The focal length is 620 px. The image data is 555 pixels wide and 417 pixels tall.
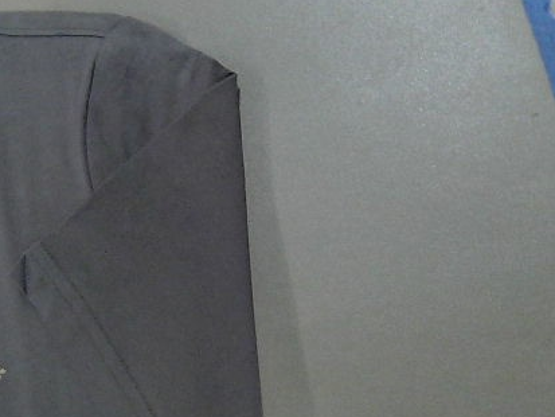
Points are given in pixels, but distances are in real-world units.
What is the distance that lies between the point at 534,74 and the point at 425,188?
0.198ft

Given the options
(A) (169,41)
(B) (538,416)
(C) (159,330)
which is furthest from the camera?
(A) (169,41)

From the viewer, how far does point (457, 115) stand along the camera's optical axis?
25.7 cm

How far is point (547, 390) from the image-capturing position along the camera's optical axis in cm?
22.9

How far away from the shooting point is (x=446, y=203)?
251 millimetres

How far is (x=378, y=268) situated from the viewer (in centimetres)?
25.1

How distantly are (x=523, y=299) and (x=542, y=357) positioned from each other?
0.072ft

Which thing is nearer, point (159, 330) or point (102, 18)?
point (159, 330)

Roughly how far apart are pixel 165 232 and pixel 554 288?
15.7 centimetres

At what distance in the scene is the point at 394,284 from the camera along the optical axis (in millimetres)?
249

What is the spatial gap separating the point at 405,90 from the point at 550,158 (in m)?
0.06

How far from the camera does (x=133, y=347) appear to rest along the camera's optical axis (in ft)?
0.87

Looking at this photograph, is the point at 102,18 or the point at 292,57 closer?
the point at 292,57

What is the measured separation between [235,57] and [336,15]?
0.155 feet

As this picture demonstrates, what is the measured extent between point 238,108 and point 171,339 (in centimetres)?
10.5

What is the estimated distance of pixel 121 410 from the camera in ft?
0.85

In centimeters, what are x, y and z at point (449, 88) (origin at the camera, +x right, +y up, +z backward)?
(6.9, 4.8, -26.0)

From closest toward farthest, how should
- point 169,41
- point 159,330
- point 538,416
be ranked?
point 538,416 < point 159,330 < point 169,41

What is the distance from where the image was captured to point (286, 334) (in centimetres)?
25.4

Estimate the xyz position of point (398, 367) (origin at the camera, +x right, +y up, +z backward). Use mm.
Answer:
(47, -62, -241)

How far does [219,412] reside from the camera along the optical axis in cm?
25.1

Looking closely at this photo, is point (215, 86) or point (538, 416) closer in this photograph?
point (538, 416)

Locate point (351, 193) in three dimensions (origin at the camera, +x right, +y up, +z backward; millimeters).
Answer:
(30, 6, -260)
